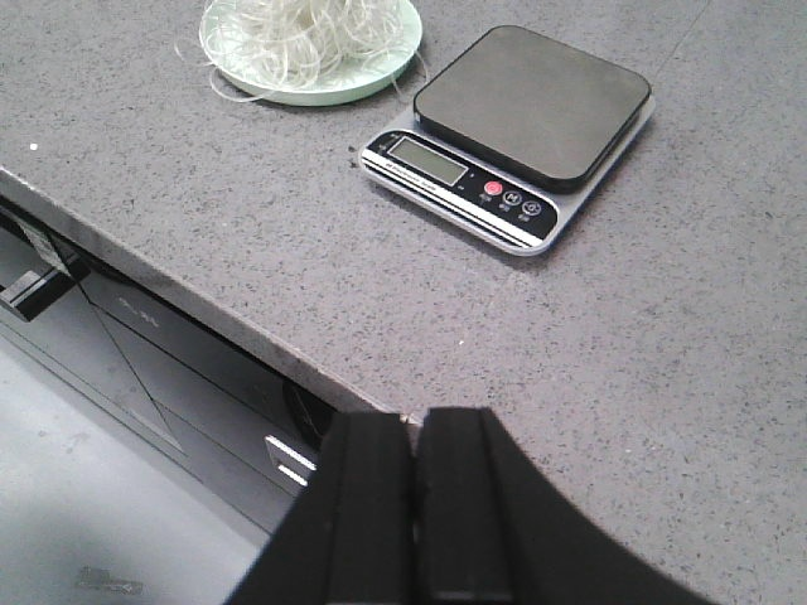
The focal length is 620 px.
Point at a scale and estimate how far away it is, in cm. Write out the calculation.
Location: (502, 145)
Opposite edges: (439, 74), (591, 193)
Apparent size = sqrt((591 - 439)**2 + (193 - 74)**2) = 193 px
True size ~ 14.3 cm
Depth = focal length * true size / apparent size = 620 * 14.3 / 193 = 45.9 cm
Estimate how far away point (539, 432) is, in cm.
33.5
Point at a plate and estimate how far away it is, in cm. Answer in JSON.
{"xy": [354, 81], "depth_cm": 49.7}
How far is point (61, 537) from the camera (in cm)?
105.0
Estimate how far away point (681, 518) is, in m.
0.311
